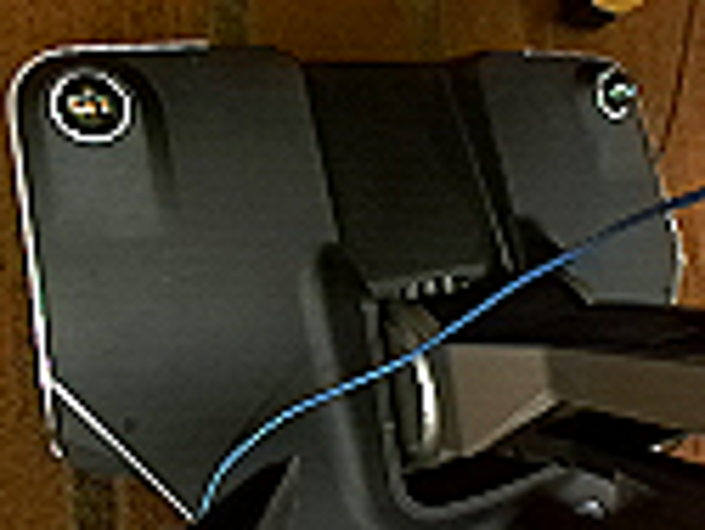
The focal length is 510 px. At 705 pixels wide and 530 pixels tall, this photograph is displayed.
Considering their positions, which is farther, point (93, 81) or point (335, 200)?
point (335, 200)

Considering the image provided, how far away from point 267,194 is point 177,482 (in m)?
0.226

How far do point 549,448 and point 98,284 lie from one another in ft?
1.050

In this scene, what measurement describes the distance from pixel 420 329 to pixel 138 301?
0.206m

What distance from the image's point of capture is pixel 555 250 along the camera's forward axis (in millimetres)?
506

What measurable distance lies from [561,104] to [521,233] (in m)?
0.169

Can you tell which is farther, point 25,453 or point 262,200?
point 25,453

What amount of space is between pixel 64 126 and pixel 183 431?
235 millimetres

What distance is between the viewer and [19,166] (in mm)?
370

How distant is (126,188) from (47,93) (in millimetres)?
85

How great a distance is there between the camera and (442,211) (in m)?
0.507

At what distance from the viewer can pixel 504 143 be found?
51.6cm

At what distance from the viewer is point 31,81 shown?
37.9 cm

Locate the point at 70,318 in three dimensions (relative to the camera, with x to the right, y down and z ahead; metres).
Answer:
(-0.197, 0.038, 0.366)

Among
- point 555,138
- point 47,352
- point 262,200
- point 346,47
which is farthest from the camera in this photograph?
point 346,47

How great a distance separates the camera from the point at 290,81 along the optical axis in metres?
0.448

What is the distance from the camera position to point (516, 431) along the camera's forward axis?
0.305 meters

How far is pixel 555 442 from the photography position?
0.283m

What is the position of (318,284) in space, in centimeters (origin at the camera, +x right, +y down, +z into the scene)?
(-2.7, 1.6, 41.3)

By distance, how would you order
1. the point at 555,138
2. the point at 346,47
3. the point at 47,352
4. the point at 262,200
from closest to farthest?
the point at 47,352
the point at 262,200
the point at 555,138
the point at 346,47

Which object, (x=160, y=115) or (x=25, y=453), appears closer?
(x=160, y=115)

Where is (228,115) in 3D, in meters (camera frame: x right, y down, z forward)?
(-0.102, -0.123, 0.425)

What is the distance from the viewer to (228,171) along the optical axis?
416 millimetres
